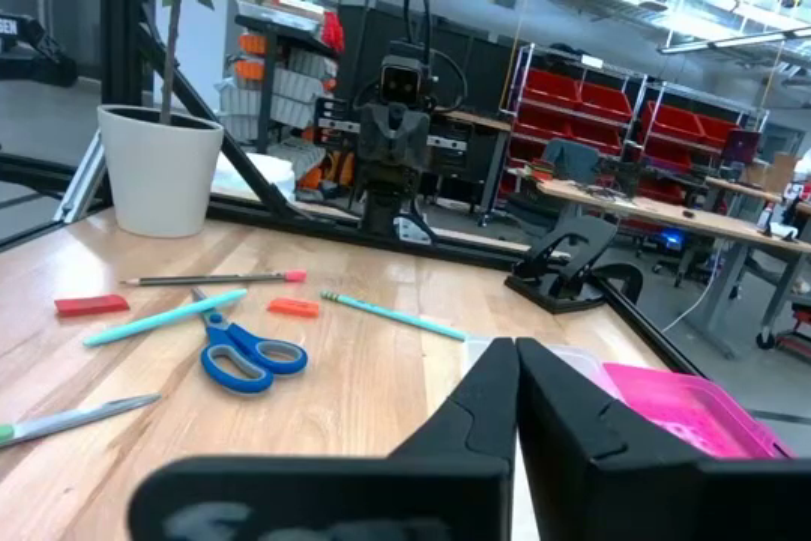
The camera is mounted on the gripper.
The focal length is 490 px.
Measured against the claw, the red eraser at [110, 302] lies left.
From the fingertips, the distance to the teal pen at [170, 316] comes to 411 mm.
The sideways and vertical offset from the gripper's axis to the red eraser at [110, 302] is 321 mm to the left and 116 mm down.
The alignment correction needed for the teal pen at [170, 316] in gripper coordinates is 268 mm to the left and 127 mm down.
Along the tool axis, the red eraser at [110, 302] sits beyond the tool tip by 288 mm.
